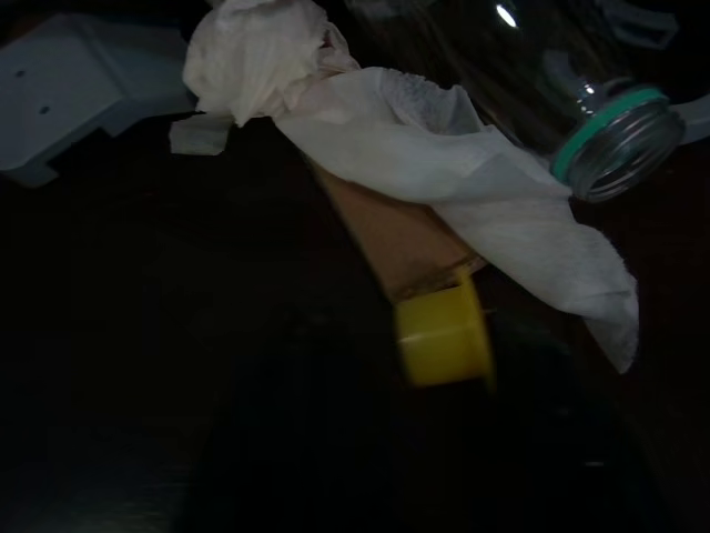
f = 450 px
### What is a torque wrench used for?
It is used to tighten bolts or nuts to a specific amount of turning force.

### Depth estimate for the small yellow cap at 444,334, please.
92mm.

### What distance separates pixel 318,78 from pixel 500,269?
97mm.

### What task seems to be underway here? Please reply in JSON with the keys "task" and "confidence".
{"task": "picking up or sorting discarded items", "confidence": "low"}

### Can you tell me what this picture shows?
It is a dim view of a dark surface with a clear bottle, crumpled white tissue-like material, a flat brown piece, a pale angular object and a small yellow cap-like item.

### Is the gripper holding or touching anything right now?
It seems to have a small yellow cap-like piece at its dark fingers, though the dim light makes it hard to be sure it is gripped.

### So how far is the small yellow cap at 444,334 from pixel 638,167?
92mm.

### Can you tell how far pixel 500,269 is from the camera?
138mm.

